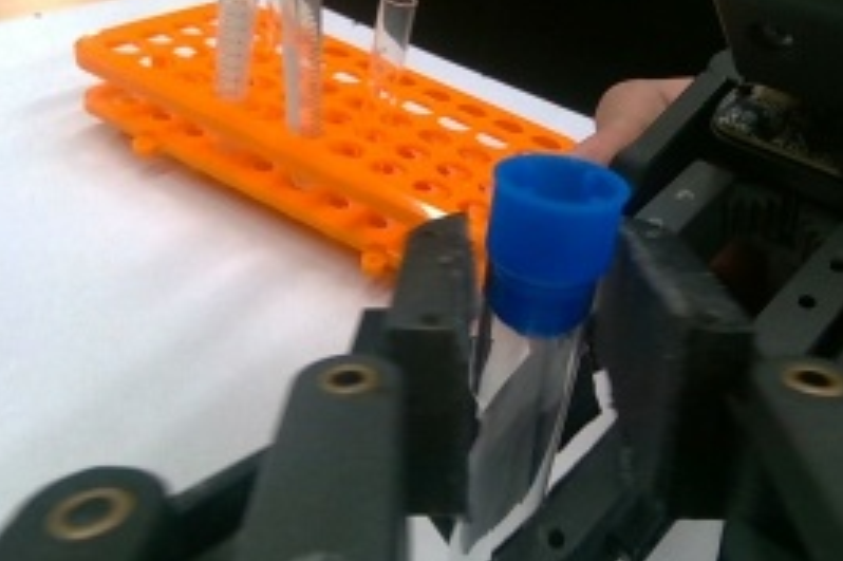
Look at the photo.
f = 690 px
Question: Which of the two, the blue-capped tube at (x=534, y=356) or the orange rack, is further from the camera?
Answer: The orange rack

Question: What size is the blue cap along its longest edge? Round it.
Answer: 2 cm

Question: At what distance from the camera does the blue cap appear? Round it.
Answer: 8 cm

